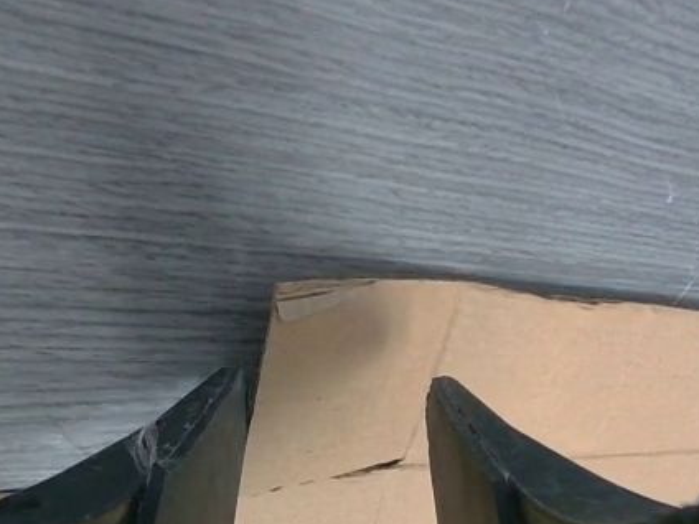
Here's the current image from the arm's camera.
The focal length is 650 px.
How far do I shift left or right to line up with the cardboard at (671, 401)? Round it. For the cardboard at (671, 401): 12 cm to the right.
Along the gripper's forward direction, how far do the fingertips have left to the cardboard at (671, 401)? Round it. Close to 4 cm.
